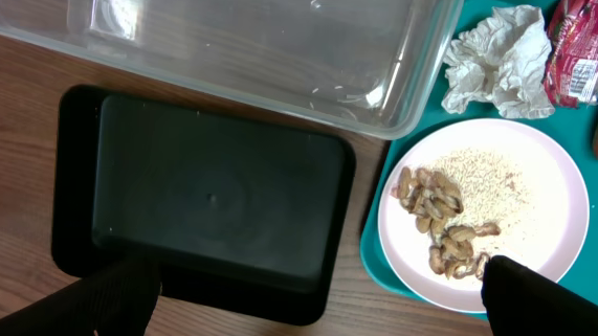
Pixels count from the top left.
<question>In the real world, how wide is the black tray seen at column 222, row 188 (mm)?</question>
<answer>185 mm</answer>
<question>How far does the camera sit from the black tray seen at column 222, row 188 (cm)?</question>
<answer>34.4 cm</answer>
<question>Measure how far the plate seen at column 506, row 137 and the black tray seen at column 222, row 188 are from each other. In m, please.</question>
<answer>0.274 m</answer>
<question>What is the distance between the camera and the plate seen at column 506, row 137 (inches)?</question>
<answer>11.9 in</answer>
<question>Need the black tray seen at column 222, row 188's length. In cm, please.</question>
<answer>27.7 cm</answer>
